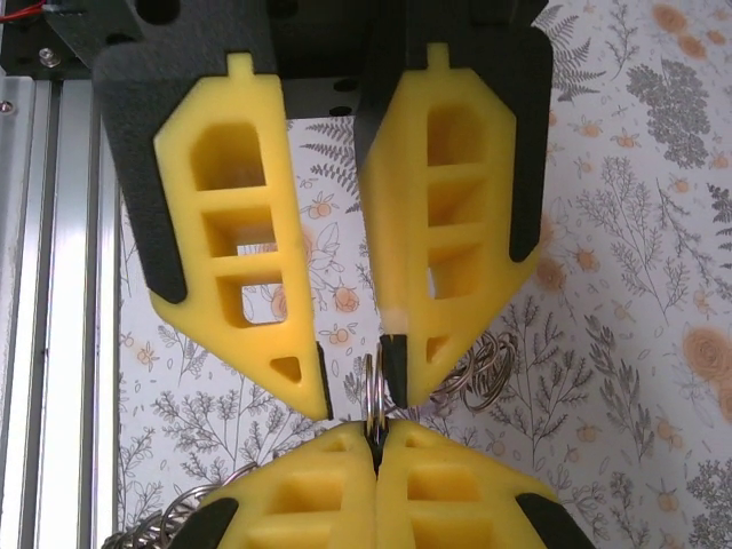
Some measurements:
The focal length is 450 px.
Query: How far away does point <391, 255> sit from the point where this was shot?
A) 5 centimeters B) 9 centimeters
Result: B)
Query: Camera-to-point <119, 426> range?
A) 10 centimeters B) 17 centimeters C) 27 centimeters D) 6 centimeters
Result: C)
Query: Let me know the depth of point <66, 486>.
A) 26 centimeters B) 43 centimeters
Result: A)
Query: how far apart point <66, 486> and point <565, 318>
A) 35 centimeters B) 61 centimeters
Result: A)
